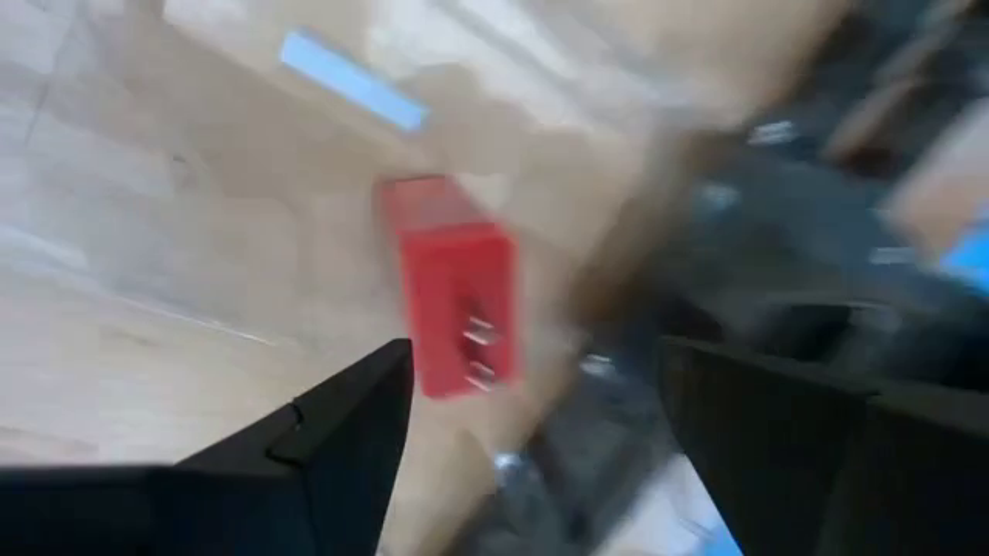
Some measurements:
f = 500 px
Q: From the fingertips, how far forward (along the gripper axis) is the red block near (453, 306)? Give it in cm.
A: ~2.3 cm
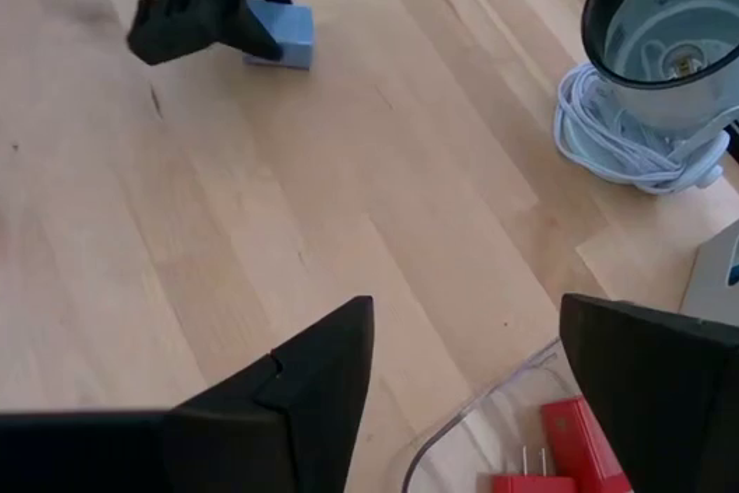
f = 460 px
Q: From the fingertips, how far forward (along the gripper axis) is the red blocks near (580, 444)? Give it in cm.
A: ~11.6 cm
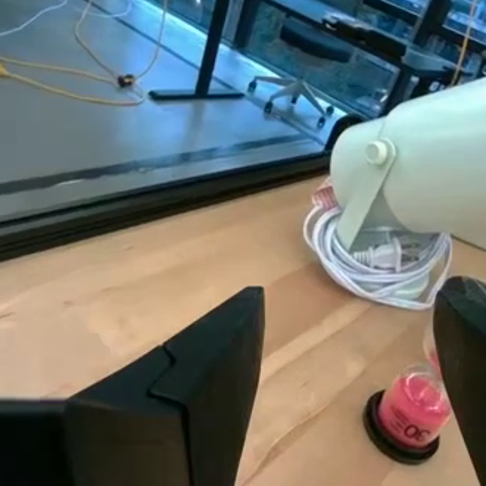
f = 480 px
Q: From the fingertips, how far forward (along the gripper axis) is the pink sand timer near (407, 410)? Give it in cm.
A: ~11.4 cm
